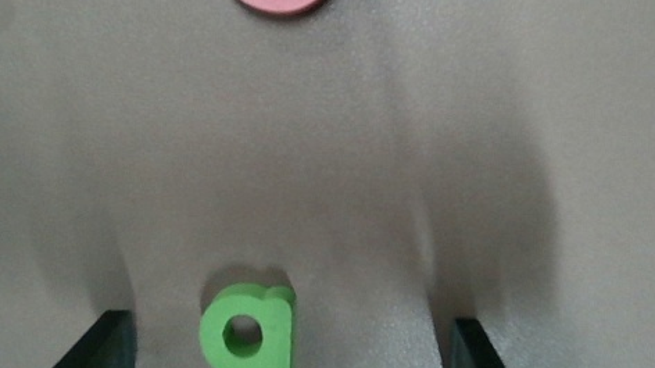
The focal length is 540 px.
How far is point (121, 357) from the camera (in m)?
0.143
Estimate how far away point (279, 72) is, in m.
0.139
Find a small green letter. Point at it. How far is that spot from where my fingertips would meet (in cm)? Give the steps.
Where the fingertips would meet: at (292, 341), depth ≈ 16.4 cm
Small green letter: at (264, 361), depth ≈ 14.0 cm
Forward = object depth - fingertip depth = 14.0 - 16.4 = -2.4 cm
Right of the fingertips ≈ -0.6 cm
Down from the fingertips ≈ -0.4 cm
Distance = √(forward² + right² + down²) = √((-2.4)² + (-0.6)² + (-0.4)²) = 2.5 cm
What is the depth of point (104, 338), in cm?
13.3
